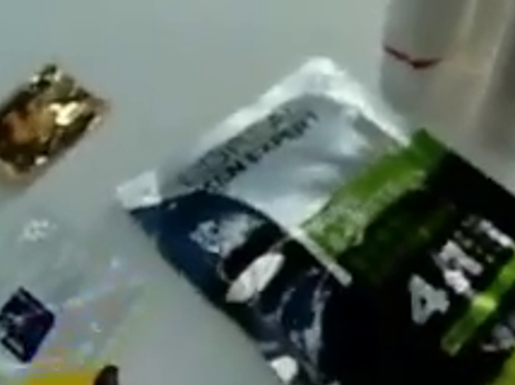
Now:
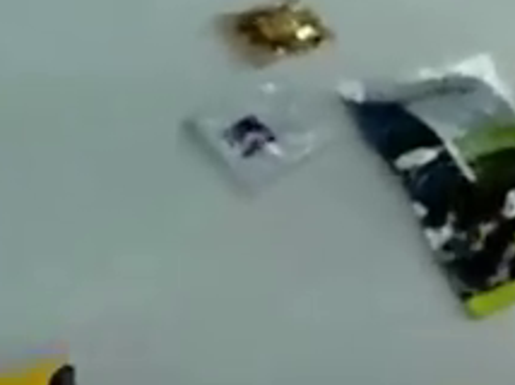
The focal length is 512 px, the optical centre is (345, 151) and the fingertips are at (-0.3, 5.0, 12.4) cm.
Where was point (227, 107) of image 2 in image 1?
out of view
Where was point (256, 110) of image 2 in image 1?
[25, 274]
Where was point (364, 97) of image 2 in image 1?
[161, 194]
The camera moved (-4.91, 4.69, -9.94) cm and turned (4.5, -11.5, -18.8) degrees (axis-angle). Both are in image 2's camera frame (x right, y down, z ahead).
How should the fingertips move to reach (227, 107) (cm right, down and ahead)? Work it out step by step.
Match in image 1: out of view, so can't triangulate
Estimated depth ≈ 28.2 cm
Right of the camera = (x - centre x) * depth / focal length = (227 - 345) * 28.2 / 512 = -6.5 cm
Down from the camera = (y - centre y) * depth / focal length = (107 - 151) * 28.2 / 512 = -2.4 cm
From the fingertips = (right, down, depth) - fingertips = (-6.5, -2.4, 28.2) - (-0.3, 5.0, 12.4) = (-6.2, -7.4, 15.8) cm
Between the fingers? no
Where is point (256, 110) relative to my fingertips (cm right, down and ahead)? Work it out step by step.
Match in image 1: (25, 274)
Lens distortion: too large to triangulate
Estimated depth ≈ 28.4 cm
Right of the camera = (x - centre x) * depth / focal length = (256 - 345) * 28.4 / 512 = -4.9 cm
Down from the camera = (y - centre y) * depth / focal length = (110 - 151) * 28.4 / 512 = -2.3 cm
From the fingertips = (right, down, depth) - fingertips = (-4.9, -2.3, 28.4) - (-0.3, 5.0, 12.4) = (-4.6, -7.3, 16.0) cm
Between the fingers? no
